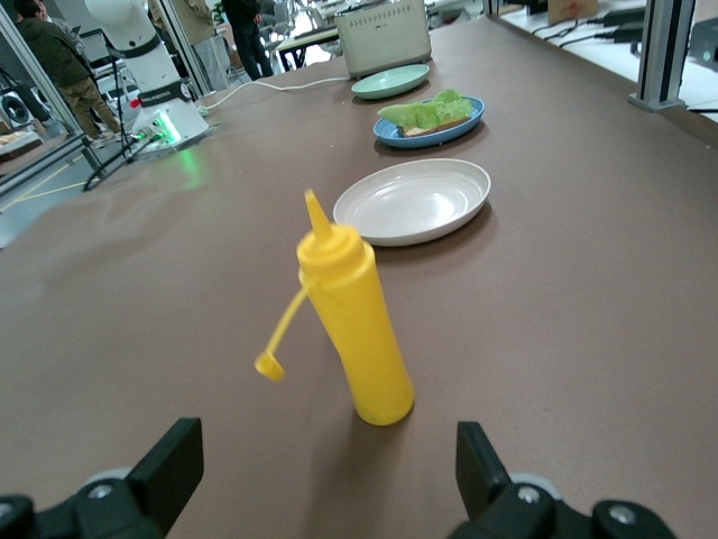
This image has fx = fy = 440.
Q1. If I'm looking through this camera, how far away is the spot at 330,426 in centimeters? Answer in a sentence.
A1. From the viewpoint of this photo, the spot at 330,426 is 33.1 centimetres away.

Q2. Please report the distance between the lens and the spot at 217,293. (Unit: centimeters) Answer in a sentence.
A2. Looking through the camera, the spot at 217,293 is about 52.3 centimetres away.

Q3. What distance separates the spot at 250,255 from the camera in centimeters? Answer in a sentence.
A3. The spot at 250,255 lies at roughly 57.8 centimetres from the camera.

